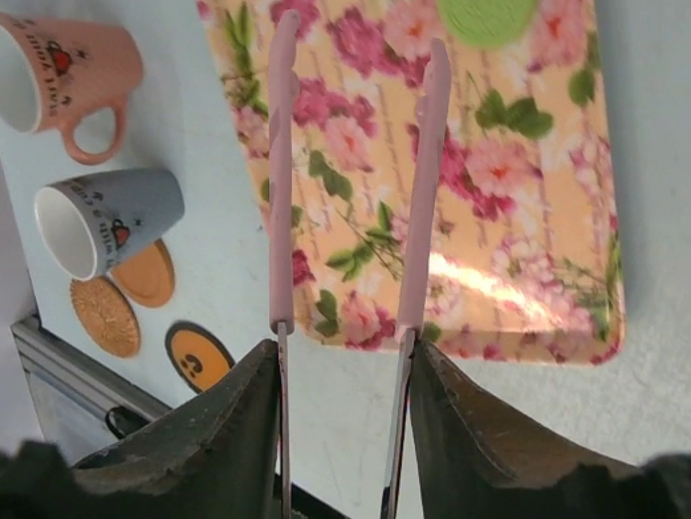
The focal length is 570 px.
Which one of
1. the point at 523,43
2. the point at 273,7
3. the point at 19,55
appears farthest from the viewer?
the point at 19,55

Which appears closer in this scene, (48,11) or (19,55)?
(19,55)

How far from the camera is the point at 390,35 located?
0.291 m

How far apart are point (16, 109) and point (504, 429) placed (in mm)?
400

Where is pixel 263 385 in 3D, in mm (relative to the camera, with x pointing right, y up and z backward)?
(-16, -25, -111)

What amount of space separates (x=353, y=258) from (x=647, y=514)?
33.1 centimetres

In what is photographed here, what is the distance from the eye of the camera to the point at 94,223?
37.3cm

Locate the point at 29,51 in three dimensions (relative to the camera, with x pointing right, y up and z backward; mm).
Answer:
(-186, 122, -338)

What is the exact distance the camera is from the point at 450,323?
34.2cm

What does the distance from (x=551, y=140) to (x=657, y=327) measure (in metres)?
0.106

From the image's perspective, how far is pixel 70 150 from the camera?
37.9 cm

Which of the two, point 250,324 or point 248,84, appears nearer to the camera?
point 248,84

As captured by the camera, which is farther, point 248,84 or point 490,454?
point 248,84

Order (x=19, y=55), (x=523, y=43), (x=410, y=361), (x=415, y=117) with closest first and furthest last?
(x=410, y=361)
(x=523, y=43)
(x=415, y=117)
(x=19, y=55)

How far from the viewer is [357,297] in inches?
14.86

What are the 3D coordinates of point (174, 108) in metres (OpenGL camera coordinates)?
(-0.121, 0.107, -0.408)

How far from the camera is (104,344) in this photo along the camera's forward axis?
0.602m

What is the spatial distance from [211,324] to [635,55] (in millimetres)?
371

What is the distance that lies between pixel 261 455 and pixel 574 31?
0.734 ft

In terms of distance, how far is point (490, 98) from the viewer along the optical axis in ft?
0.907

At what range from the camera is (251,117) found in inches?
14.24

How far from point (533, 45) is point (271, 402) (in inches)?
8.32

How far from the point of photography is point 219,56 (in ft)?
1.146
